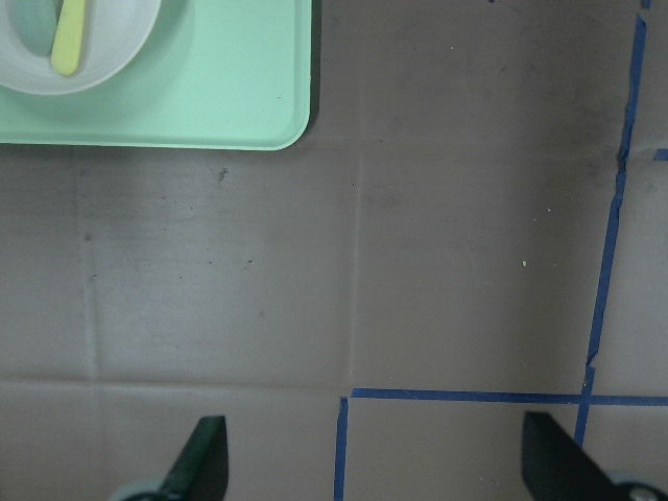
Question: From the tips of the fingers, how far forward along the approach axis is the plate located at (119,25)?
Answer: That'd be 26.8 centimeters.

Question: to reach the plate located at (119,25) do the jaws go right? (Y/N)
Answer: N.

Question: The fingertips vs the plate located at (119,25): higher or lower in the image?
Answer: In the image, the fingertips appear lower than the plate located at (119,25).

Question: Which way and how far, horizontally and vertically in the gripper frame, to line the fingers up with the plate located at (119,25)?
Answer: You'd move 19.3 centimeters to the left and 21.7 centimeters up.

